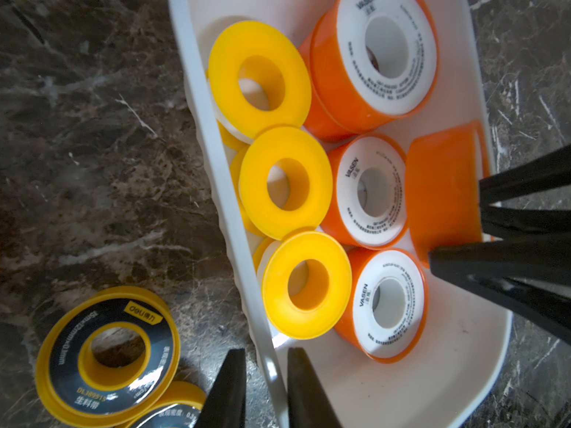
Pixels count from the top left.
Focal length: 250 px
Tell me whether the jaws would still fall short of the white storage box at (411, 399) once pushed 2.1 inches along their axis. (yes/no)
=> no
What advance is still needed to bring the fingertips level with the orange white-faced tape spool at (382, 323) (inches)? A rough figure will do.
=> 2
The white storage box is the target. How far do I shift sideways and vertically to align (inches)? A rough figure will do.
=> 3 right / 3 down
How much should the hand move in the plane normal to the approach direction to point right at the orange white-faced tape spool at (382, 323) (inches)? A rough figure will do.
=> 3 right / 2 down
